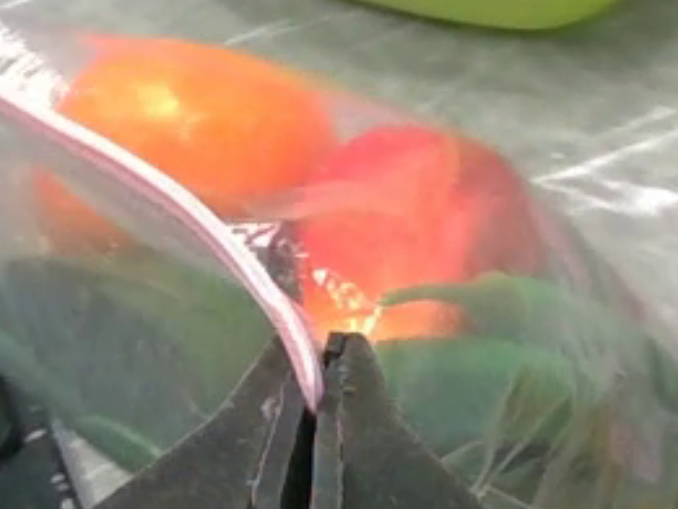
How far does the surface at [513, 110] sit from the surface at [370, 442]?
~41.8 centimetres
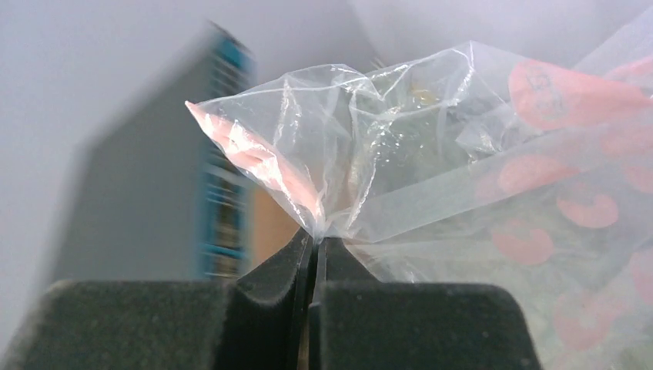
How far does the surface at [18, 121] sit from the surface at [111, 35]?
~17.2 centimetres
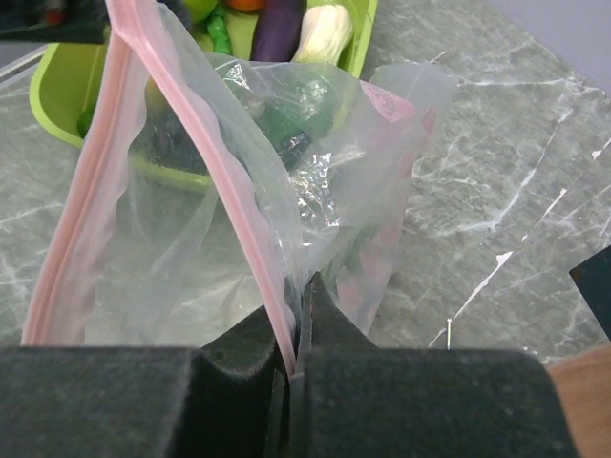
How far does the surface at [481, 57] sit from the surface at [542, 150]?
~14.5 centimetres
